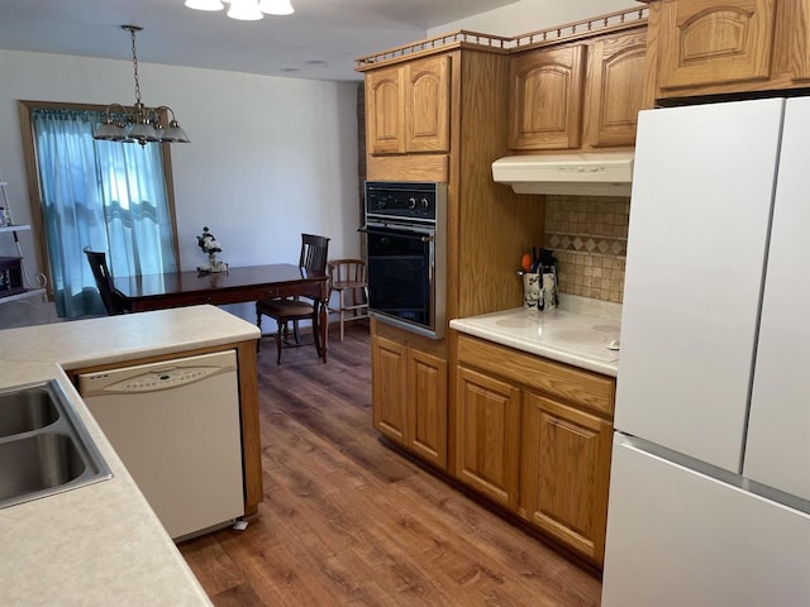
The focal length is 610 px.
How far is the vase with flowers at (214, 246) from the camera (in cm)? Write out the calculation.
Edges: (207, 226), (208, 272)
Actual size ≈ 38.0 cm
Size in the image = √((208 − 207)² + (272 − 226)²) = 46 px
Depth = focal length × actual size ÷ size in the image = 610 × 38.0 ÷ 46 = 503.9 cm
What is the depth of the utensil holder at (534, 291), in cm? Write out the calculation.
Edges: (532, 272), (534, 308)
Actual size ≈ 17.3 cm
Size in the image = √((534 − 532)² + (308 − 272)²) = 36 px
Depth = focal length × actual size ÷ size in the image = 610 × 17.3 ÷ 36 = 293.1 cm
